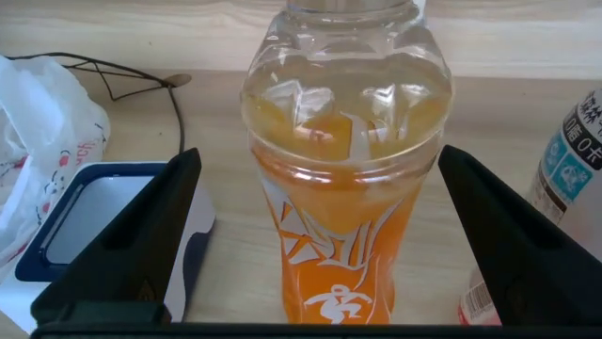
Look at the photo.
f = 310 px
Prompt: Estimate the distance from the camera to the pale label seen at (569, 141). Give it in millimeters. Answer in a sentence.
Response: It's roughly 104 millimetres from the lens.

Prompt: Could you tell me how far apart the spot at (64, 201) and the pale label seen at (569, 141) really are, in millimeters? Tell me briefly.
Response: About 288 millimetres, straight-line.

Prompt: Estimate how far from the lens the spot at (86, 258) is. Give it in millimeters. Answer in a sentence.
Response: The spot at (86, 258) sits about 71 millimetres away.

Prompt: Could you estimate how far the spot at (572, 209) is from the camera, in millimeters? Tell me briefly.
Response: 103 millimetres, roughly.

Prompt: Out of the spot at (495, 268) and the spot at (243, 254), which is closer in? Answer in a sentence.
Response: The spot at (495, 268) is closer to the camera.

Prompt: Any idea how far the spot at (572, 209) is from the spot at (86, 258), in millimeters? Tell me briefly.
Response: Somewhere around 146 millimetres.

